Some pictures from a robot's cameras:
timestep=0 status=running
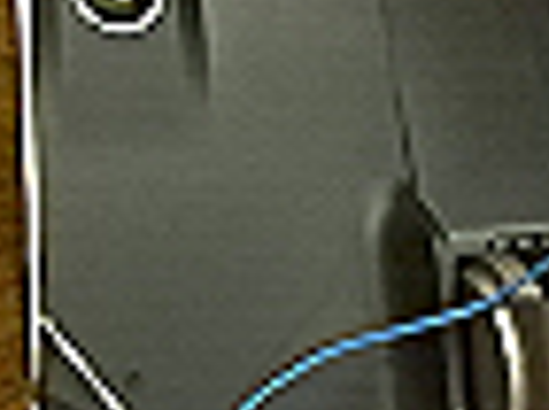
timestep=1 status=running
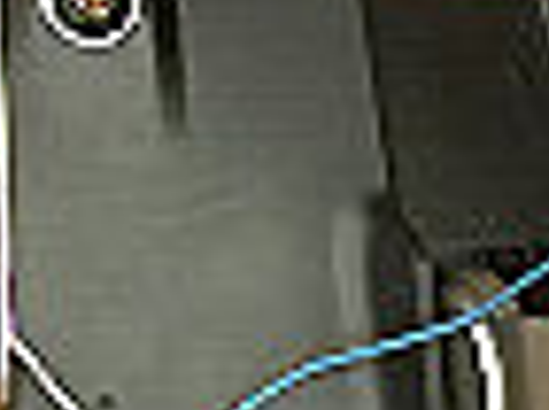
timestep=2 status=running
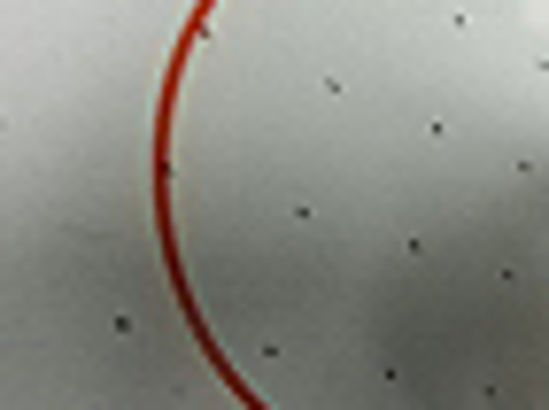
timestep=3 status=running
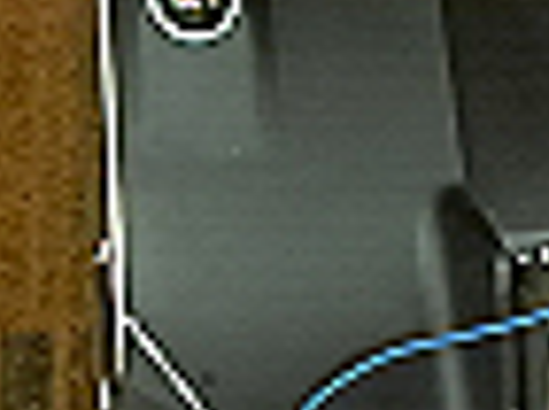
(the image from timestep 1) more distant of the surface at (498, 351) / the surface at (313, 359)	surface at (313, 359)
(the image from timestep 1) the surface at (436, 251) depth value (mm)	477
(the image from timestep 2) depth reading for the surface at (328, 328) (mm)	140
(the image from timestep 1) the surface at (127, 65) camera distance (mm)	455
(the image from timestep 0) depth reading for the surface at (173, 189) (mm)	444
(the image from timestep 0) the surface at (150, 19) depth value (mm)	457
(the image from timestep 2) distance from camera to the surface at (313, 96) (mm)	144
